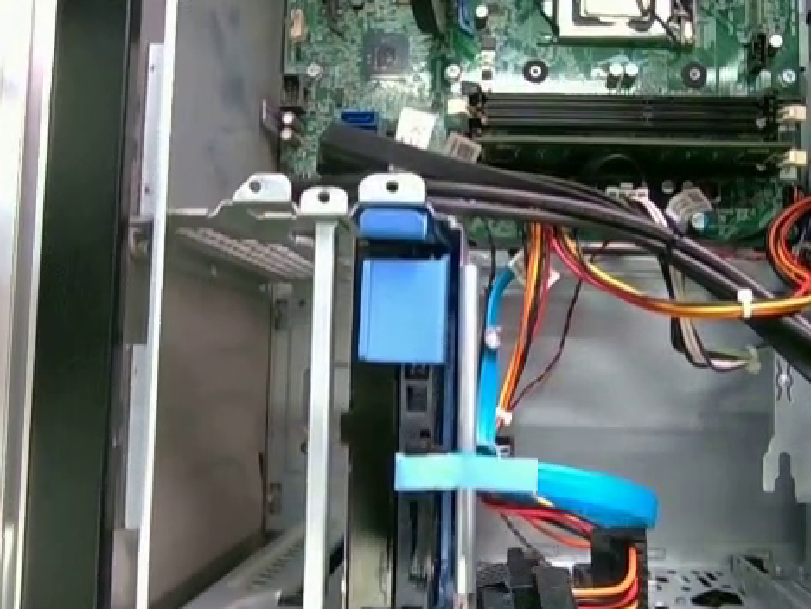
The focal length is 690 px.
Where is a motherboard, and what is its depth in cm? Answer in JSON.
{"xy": [599, 44], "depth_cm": 32.1}
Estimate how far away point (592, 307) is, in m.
0.332
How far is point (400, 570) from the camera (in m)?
0.177
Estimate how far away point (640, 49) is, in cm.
32.2
